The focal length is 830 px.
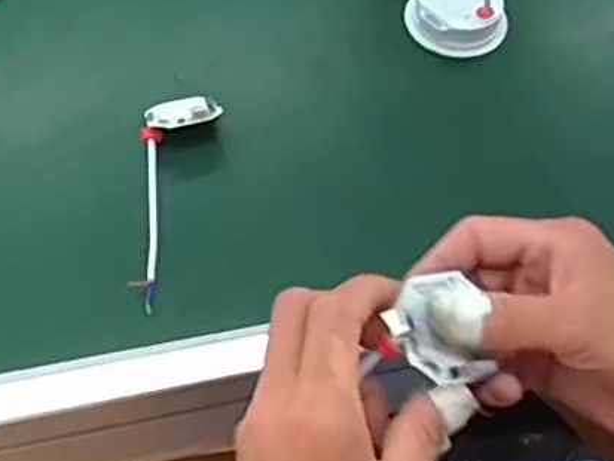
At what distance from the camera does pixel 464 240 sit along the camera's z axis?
14.81 inches

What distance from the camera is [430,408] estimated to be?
34.7 centimetres

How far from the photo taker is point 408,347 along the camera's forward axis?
14.19 inches

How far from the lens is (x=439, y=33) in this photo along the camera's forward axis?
560 mm

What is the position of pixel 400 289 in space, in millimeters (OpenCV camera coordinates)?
(41, 25, 369)

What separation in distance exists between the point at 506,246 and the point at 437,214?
2.463 ft

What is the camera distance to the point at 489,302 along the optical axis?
1.168 ft

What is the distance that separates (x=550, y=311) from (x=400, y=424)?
0.075 metres

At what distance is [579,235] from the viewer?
1.206ft

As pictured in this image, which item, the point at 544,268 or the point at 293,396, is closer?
the point at 293,396

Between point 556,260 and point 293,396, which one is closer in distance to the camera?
point 293,396

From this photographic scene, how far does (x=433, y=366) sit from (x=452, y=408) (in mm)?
19

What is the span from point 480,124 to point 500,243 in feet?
2.029

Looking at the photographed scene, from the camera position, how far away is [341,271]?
0.954 m

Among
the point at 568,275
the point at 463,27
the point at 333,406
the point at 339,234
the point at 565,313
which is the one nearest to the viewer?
the point at 333,406

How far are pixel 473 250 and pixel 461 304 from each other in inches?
1.18

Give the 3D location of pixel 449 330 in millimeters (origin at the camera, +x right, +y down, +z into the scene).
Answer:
(60, 42, 354)

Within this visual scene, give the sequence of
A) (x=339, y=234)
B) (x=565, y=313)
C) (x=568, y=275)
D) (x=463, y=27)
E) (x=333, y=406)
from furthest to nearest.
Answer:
1. (x=339, y=234)
2. (x=463, y=27)
3. (x=568, y=275)
4. (x=565, y=313)
5. (x=333, y=406)

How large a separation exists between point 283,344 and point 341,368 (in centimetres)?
2.8

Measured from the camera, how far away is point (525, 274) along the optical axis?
14.95 inches

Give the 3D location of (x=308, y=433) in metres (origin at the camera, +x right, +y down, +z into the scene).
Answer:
(0.000, 0.072, 0.304)

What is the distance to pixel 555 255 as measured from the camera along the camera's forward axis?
369 mm
